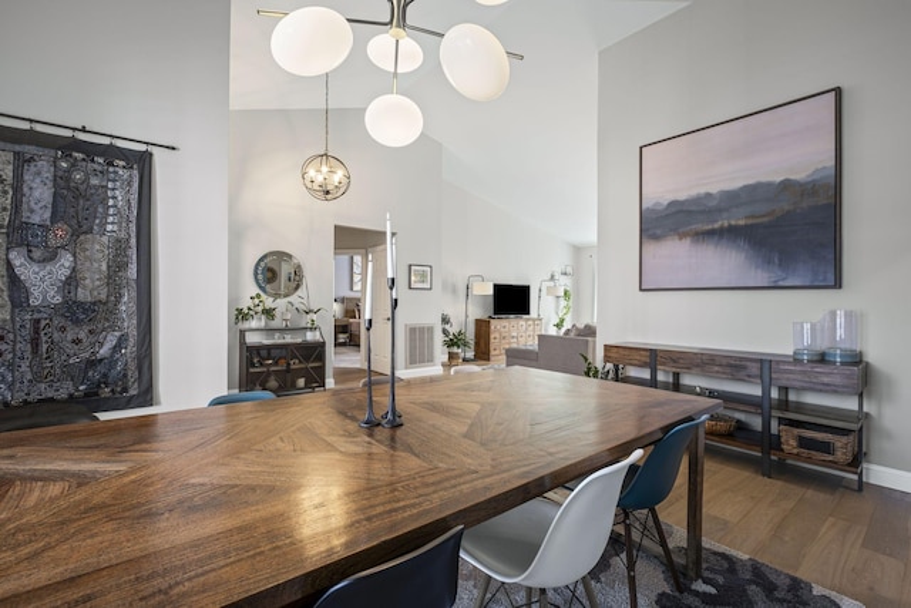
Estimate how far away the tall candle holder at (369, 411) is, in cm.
137.6
